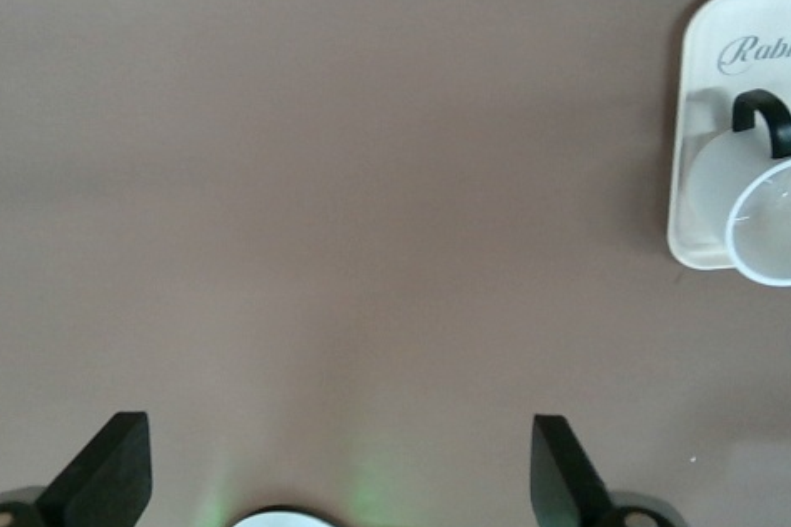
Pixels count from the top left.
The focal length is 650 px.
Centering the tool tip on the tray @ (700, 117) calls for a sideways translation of 25.0 centimeters right.
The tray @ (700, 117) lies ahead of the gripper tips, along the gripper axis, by 33.1 centimeters.
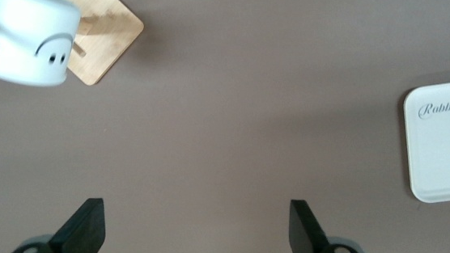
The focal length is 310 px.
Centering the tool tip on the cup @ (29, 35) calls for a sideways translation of 17.7 centimeters left.
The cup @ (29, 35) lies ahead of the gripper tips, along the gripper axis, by 15.5 centimeters.
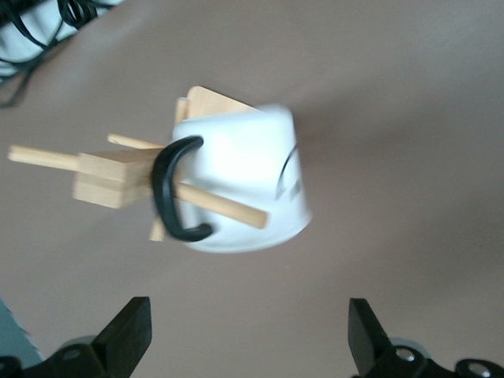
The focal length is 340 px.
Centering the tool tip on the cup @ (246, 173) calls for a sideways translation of 0.6 centimeters left.
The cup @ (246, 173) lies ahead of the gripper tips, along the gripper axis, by 6.2 centimeters.
